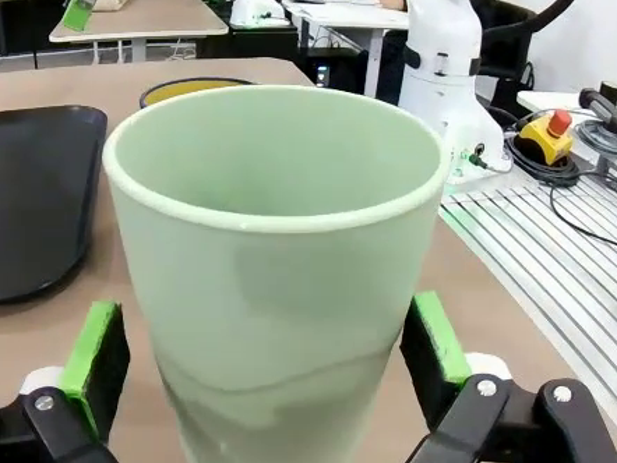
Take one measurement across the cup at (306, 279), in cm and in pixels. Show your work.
Real size ≈ 6.2 cm
Opposite edges: (134, 289), (419, 274)
Size in pixels = sqrt((419 - 134)^2 + (289 - 274)^2) = 285 px
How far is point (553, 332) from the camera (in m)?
0.467
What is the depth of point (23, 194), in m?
0.400
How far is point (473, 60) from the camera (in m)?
0.693
